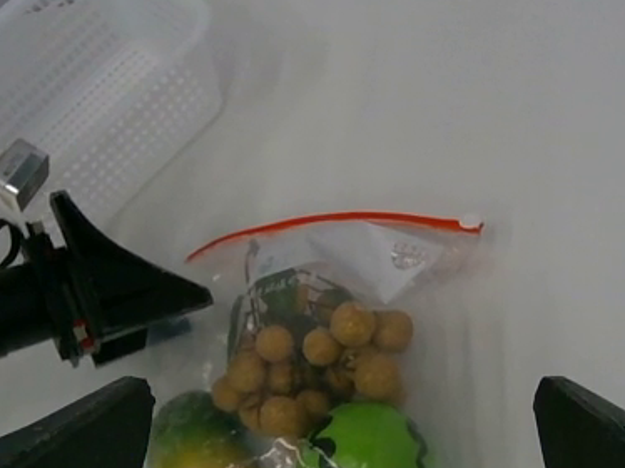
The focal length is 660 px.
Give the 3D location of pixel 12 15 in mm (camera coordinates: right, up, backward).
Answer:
(-306, 221, -711)

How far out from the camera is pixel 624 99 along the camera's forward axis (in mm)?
499

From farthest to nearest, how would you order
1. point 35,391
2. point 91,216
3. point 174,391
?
point 91,216
point 35,391
point 174,391

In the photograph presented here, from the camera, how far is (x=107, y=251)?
17.09 inches

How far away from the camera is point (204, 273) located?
56.9 cm

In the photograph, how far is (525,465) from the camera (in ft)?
1.275

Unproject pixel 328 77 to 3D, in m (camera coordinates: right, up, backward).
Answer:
(0.016, 0.147, -0.637)

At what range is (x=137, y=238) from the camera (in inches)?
24.50

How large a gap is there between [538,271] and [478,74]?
0.200m

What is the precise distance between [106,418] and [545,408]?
9.2 cm

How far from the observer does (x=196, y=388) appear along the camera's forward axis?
512 mm

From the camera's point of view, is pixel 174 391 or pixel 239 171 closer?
pixel 174 391

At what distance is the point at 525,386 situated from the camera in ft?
1.359

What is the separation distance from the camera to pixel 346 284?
1.639ft

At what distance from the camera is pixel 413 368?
1.481 ft

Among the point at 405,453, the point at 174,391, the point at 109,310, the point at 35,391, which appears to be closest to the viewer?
the point at 405,453

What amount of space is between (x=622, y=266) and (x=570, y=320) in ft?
0.171

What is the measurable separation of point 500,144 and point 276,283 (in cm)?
21.7

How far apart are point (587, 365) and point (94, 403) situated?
1.193ft

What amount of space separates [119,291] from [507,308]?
10.27 inches

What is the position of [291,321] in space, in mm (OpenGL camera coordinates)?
(-13, -57, -422)

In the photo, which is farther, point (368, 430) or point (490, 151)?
point (490, 151)

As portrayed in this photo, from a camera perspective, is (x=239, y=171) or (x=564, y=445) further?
(x=239, y=171)
